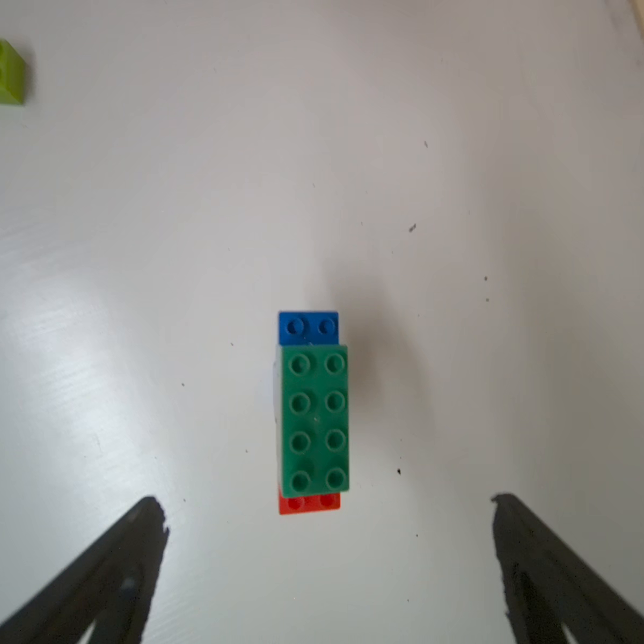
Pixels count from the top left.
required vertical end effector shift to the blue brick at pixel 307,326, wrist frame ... 1.1 cm up
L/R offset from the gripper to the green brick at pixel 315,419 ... 0.2 cm left
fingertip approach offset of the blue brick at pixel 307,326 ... 8.3 cm
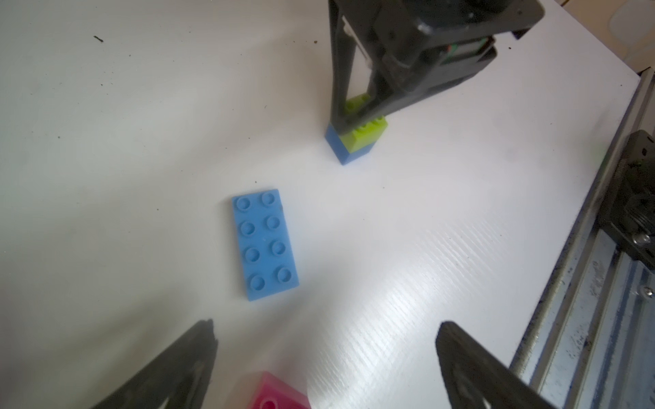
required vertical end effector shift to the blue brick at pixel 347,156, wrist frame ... 3.5 cm up
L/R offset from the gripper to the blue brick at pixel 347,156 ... 1.8 cm right
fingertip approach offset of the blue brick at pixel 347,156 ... 12.3 cm
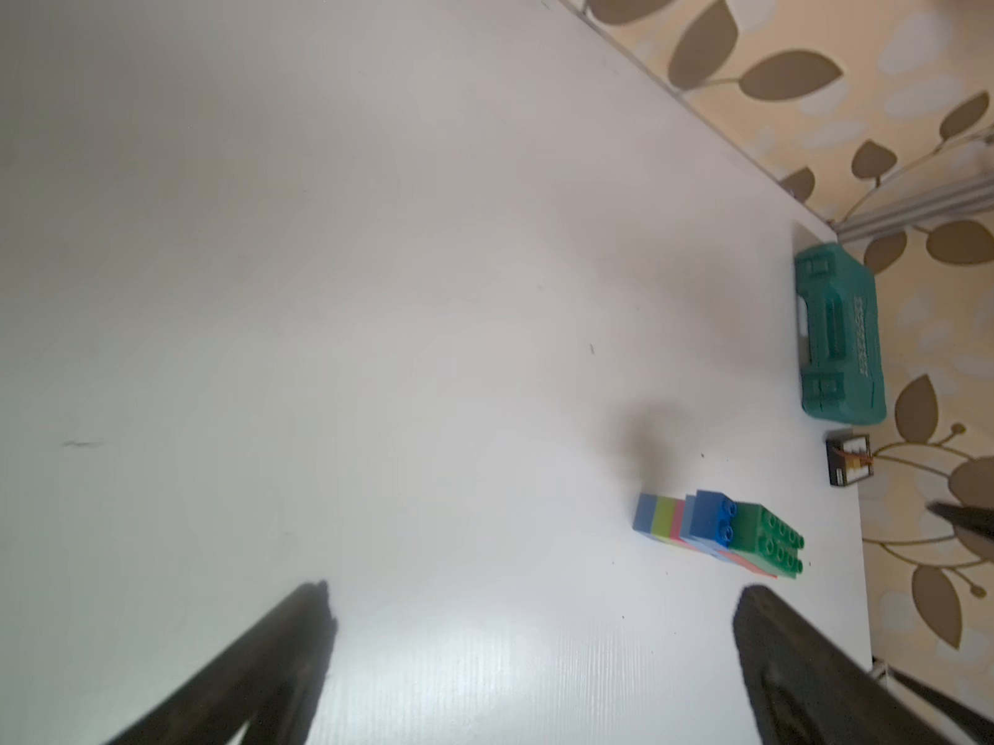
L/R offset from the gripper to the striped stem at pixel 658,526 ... 10.5 cm right
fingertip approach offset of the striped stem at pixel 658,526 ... 19.5 cm
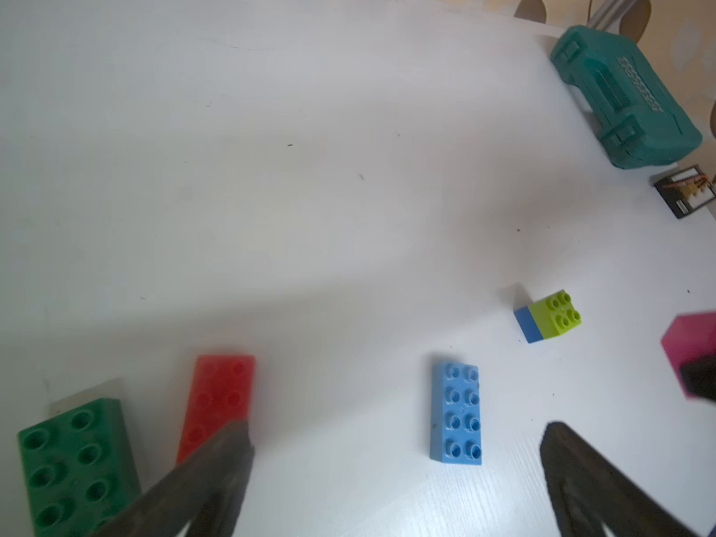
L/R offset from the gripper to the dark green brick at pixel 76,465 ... 15.4 cm left
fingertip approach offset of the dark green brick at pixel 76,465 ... 2.6 cm
